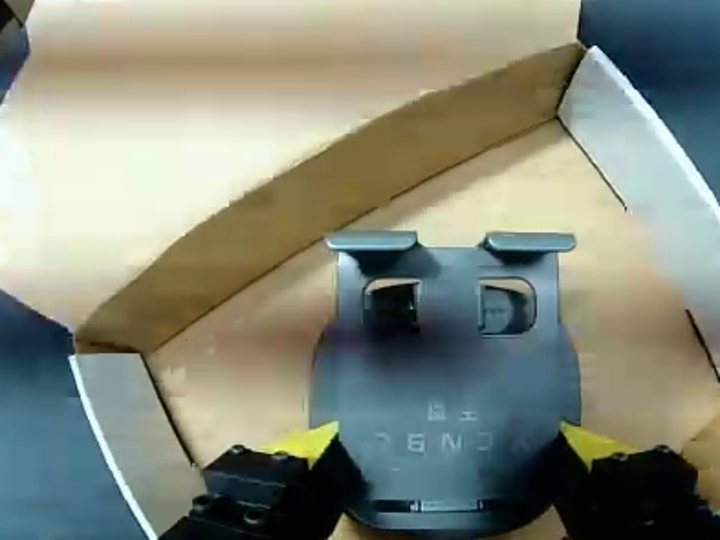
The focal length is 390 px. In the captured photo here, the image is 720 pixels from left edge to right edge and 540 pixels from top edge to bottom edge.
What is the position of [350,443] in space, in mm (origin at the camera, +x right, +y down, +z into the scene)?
(-4, 45, 95)

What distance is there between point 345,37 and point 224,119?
0.061 m

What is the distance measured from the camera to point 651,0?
0.424ft

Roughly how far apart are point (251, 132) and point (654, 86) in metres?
0.173

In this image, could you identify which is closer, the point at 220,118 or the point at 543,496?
the point at 543,496

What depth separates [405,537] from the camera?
10.6 centimetres

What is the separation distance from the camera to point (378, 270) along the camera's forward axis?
0.331 feet

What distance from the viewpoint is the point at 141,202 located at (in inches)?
5.86

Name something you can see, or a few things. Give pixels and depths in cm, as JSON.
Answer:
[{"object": "box", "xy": [678, 248], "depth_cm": 9.2}, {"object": "metal phone stand", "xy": [446, 352], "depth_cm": 9.3}]

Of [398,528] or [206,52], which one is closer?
[398,528]

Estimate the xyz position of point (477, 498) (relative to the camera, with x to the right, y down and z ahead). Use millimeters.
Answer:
(28, 62, 87)

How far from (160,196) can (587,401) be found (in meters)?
0.179

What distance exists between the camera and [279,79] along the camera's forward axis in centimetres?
14.7

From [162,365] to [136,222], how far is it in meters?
0.061

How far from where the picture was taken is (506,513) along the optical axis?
0.284 feet

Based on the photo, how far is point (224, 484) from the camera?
70mm

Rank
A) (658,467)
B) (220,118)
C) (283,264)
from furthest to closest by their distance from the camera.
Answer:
(220,118) → (283,264) → (658,467)

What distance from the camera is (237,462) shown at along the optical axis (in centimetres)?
7.8
